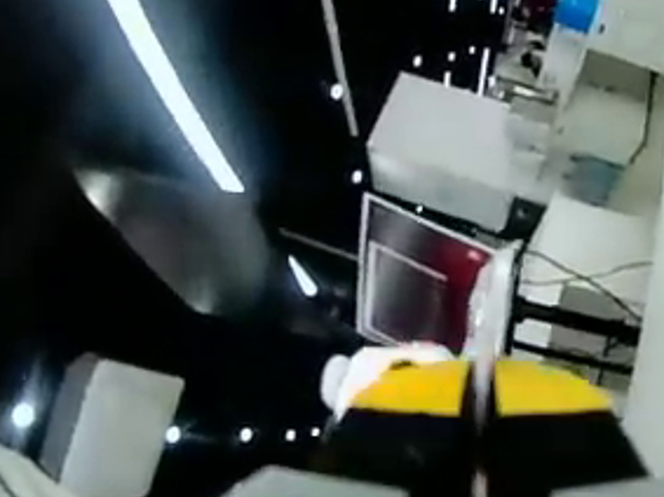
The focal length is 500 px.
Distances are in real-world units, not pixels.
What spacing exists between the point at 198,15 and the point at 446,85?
10.634ft

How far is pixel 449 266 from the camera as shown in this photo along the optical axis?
29.51 inches

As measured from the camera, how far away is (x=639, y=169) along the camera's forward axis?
318.4 centimetres

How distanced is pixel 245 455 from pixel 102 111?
149.91 inches

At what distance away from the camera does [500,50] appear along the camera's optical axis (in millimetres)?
4838

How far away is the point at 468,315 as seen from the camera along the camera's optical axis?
78.5 centimetres

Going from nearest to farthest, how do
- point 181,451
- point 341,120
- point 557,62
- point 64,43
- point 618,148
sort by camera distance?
point 64,43
point 557,62
point 618,148
point 181,451
point 341,120

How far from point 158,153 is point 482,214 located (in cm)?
338.2

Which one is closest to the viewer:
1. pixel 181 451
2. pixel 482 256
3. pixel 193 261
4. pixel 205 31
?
pixel 482 256

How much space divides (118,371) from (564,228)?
2.39m

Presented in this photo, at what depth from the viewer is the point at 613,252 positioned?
186.9 centimetres

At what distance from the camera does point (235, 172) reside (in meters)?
3.10

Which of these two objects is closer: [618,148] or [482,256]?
[482,256]

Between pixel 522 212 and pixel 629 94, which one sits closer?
pixel 629 94

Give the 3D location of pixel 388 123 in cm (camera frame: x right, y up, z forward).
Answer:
(57.9, 131.3, 501.0)

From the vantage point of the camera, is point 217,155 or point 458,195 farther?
point 458,195

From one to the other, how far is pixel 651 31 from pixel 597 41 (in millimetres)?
357

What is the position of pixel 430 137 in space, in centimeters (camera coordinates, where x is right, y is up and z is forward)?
(99.2, 112.8, 480.6)

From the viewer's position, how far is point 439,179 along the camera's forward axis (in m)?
4.81

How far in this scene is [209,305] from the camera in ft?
3.85

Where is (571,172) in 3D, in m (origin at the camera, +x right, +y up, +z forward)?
(2.144, 0.652, 4.010)

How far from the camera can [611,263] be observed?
186.1 centimetres

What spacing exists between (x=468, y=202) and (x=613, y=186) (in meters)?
1.51
